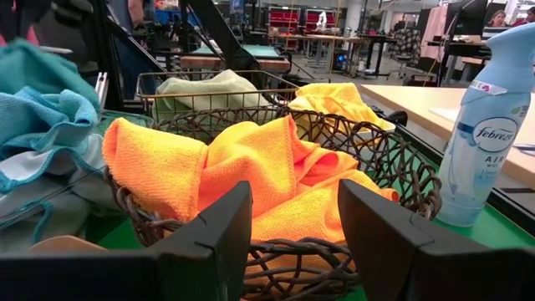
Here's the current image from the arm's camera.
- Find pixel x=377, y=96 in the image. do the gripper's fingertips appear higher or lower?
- Lower
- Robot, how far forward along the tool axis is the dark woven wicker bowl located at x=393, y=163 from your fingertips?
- 8in
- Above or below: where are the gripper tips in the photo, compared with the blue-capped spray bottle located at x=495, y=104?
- Below
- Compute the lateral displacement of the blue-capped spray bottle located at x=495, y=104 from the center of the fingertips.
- 9in to the right
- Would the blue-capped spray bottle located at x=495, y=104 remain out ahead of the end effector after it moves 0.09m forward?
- Yes
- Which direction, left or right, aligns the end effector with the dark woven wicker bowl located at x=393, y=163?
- Right
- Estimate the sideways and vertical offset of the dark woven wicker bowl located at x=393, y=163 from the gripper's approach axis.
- 6in to the right / 3in down
